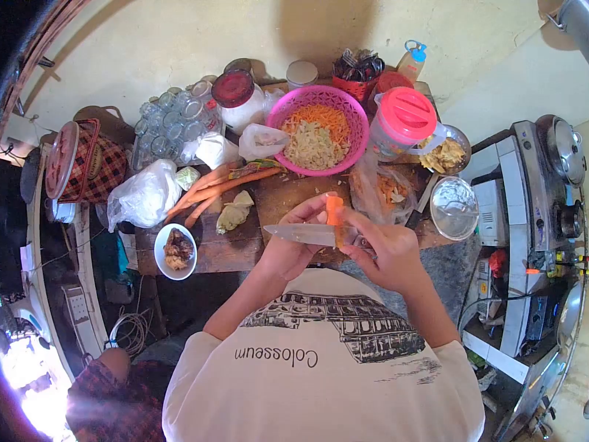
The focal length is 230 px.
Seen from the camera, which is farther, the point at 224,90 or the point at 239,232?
the point at 239,232

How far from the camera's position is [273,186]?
0.611 meters

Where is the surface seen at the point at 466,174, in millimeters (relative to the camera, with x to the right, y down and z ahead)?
(1141, -324, 1172)

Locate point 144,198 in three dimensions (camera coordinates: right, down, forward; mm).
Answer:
(-393, -59, 491)

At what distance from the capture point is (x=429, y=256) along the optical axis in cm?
122.0

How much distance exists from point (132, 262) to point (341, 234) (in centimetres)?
136.3

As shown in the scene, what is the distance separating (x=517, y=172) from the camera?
710 mm

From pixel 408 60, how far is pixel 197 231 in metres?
0.800

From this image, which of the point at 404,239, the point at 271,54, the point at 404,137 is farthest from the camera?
the point at 271,54

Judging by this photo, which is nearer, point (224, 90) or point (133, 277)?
point (224, 90)

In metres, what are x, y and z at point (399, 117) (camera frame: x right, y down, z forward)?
(0.205, -0.210, 0.383)

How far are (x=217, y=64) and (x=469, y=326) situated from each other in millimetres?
2104

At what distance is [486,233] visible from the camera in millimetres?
1126

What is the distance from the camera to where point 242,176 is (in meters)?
0.597

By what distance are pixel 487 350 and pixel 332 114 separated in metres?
1.664

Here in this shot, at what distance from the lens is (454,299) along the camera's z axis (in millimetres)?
1222

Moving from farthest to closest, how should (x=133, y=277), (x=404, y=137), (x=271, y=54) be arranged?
(x=133, y=277), (x=271, y=54), (x=404, y=137)

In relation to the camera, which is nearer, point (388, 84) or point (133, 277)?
point (388, 84)

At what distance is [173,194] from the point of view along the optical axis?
575 millimetres

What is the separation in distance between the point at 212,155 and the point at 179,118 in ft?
0.804

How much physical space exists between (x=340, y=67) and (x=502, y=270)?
1.529m

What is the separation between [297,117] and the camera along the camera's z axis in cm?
60.1

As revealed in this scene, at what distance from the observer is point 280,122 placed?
594mm
